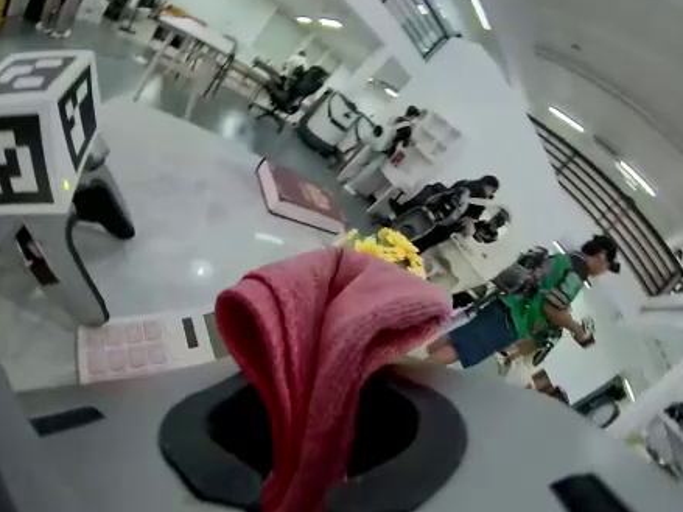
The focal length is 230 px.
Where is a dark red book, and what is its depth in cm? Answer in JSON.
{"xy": [293, 196], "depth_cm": 48.8}
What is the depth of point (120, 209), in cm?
20.7
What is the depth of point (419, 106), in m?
3.652
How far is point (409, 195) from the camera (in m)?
3.431
